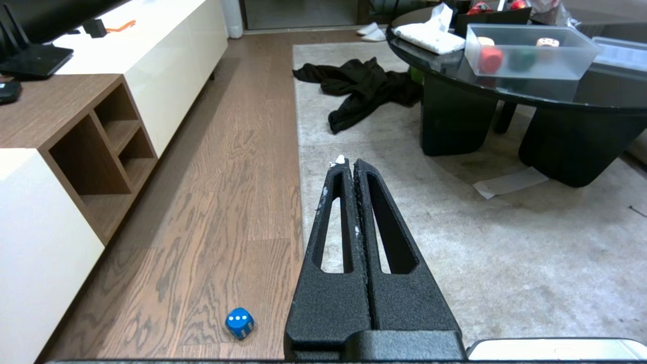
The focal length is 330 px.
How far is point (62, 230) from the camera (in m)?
0.67
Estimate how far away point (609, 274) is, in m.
0.85
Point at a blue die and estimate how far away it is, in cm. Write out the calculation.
Position in the image: (240, 323)
Edge pixels: (229, 312), (250, 333)
Span in the image = sqrt((250 - 229)**2 + (333 - 312)**2) = 30 px
Real span ~ 6.7 cm
Distance from the camera = focal length * real span / span in the image = 330 * 6.7 / 30 = 73.7 cm
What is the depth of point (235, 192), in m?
1.12
